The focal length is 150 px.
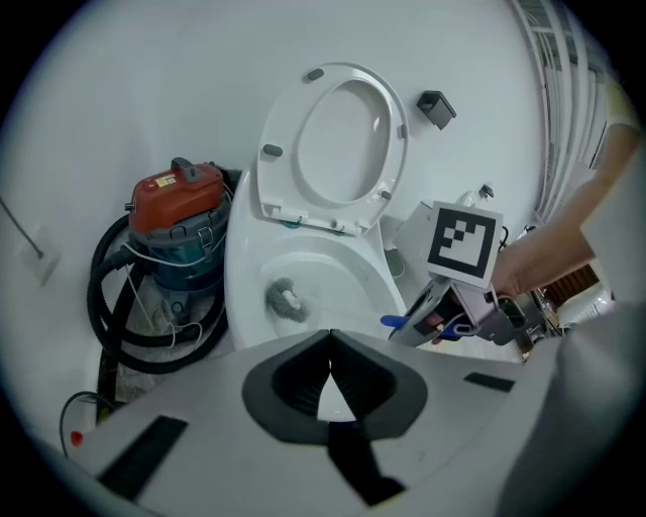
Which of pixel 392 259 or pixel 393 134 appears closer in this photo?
pixel 393 134

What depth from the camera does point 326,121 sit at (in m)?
0.274

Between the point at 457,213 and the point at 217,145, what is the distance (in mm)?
771

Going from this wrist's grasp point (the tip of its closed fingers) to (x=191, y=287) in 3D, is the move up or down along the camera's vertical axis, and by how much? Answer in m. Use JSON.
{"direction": "down", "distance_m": 0.050}

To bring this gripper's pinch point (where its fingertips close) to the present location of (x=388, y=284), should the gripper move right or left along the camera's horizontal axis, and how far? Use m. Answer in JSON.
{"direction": "right", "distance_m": 0.158}

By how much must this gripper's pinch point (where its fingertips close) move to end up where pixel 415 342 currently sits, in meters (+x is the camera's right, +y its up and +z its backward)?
(0.098, -0.049, -0.041)

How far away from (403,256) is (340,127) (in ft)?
2.441

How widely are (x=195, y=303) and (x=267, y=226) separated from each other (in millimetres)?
424

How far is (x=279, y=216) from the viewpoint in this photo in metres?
0.339

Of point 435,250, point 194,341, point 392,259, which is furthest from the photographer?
point 392,259

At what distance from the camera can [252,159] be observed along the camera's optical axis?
0.262 m

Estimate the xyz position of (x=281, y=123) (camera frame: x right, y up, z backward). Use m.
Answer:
(-0.086, 0.257, -0.233)

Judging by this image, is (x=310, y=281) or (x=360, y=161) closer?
(x=360, y=161)

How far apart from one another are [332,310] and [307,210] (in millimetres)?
294

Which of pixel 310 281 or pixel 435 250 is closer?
pixel 435 250

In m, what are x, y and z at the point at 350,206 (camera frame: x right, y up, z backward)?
(0.068, 0.137, -0.401)

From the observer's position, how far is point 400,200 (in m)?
0.905

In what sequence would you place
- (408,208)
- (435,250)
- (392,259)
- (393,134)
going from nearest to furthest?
(435,250)
(393,134)
(392,259)
(408,208)

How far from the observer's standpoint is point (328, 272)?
458 mm

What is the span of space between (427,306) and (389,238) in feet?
2.806

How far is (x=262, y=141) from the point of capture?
24.0 cm

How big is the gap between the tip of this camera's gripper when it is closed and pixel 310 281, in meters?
0.347

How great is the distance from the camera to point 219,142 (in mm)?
451

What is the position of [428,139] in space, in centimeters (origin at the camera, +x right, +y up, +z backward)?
(57.8, 65.8, -63.6)

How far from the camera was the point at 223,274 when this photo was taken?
1.646 ft

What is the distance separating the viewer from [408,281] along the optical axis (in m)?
0.808

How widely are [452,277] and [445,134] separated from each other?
3.555ft
